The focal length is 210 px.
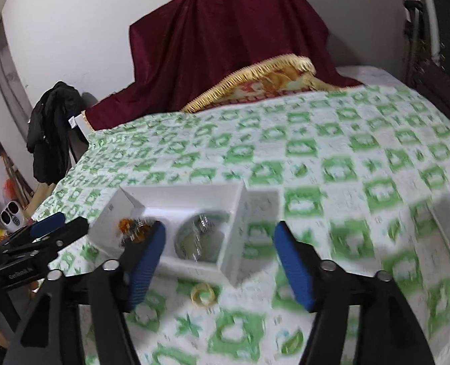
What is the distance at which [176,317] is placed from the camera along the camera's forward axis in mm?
155

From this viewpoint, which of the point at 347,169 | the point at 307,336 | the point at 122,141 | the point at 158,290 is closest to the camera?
the point at 307,336

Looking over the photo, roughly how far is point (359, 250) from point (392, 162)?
0.138 meters

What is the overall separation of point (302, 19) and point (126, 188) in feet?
1.458

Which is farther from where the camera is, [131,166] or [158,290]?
[131,166]

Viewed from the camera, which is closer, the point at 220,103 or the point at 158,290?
the point at 158,290

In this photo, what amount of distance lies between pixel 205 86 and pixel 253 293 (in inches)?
17.55

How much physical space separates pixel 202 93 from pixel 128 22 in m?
0.585

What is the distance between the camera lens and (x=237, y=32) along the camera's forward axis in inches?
13.36

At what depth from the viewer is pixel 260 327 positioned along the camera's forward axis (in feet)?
0.434

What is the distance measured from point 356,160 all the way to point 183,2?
461 mm

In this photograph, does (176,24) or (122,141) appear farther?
(122,141)

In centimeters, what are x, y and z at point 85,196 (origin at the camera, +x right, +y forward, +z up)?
(-29.7, 36.6, -3.3)

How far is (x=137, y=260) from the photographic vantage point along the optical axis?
76mm

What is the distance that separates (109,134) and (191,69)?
35.0cm

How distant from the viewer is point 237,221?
0.585ft

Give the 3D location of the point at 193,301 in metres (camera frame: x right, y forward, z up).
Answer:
(-0.028, 0.164, -0.110)

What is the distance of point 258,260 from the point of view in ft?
0.589

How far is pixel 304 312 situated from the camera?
13.0cm

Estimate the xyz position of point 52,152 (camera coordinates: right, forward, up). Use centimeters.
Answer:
(-91.8, 80.5, 14.8)

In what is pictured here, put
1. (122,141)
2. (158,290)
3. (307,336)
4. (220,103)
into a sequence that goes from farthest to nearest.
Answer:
1. (122,141)
2. (220,103)
3. (158,290)
4. (307,336)

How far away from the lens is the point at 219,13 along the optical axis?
1.039ft

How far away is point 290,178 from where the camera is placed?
0.787 ft
